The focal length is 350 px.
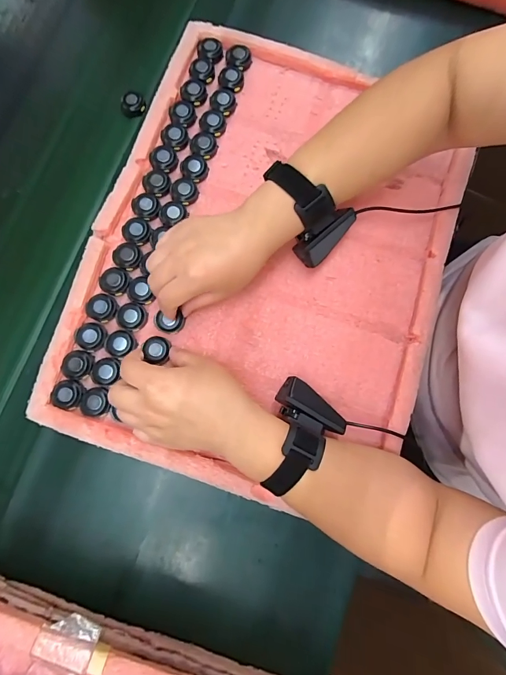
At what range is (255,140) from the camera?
41.5cm

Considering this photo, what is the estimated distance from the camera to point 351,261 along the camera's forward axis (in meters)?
0.40

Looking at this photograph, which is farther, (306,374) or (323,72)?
(323,72)

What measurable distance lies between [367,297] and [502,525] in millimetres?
231

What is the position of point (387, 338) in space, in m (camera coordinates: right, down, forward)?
(0.147, 0.001, 0.385)

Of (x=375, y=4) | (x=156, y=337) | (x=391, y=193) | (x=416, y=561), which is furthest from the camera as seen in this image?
(x=375, y=4)

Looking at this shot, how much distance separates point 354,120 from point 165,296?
0.23m

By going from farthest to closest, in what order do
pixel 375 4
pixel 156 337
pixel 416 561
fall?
pixel 375 4
pixel 156 337
pixel 416 561

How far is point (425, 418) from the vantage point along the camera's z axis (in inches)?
16.80

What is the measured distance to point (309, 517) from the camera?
316 millimetres

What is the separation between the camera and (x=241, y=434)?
29.7cm

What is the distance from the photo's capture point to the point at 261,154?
0.41 meters

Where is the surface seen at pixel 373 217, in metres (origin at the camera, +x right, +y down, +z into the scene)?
(0.138, -0.138, 0.398)

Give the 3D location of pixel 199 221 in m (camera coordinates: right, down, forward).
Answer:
(-0.050, -0.109, 0.330)

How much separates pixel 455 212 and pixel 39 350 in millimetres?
489

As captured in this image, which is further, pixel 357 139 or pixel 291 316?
pixel 291 316

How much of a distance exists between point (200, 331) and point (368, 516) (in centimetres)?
23.6

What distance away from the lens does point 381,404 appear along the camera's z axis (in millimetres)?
376

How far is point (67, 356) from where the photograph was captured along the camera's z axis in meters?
0.37

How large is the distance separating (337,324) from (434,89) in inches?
8.89

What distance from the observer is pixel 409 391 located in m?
0.37

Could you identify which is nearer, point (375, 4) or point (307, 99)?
point (307, 99)

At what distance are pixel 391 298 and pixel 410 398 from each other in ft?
0.36
